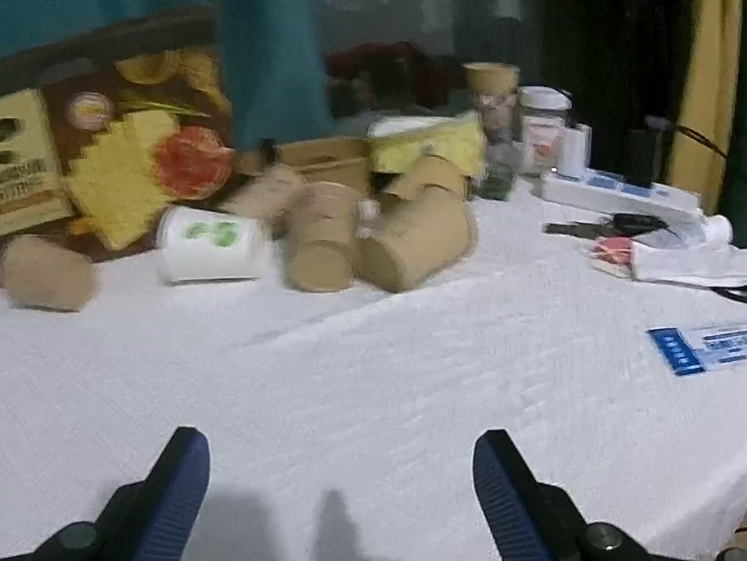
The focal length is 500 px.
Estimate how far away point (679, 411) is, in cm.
25.7
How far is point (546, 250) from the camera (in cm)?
44.5
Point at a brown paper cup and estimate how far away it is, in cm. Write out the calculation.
Pixel: (428, 232)
Edges: (360, 273), (467, 208)
Apparent size = √((467 - 360)² + (273 - 208)²) = 125 px
Physical size ≈ 10.5 cm
Depth = focal length · physical size / apparent size = 500 · 10.5 / 125 = 42.0 cm
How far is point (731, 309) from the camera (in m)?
0.328
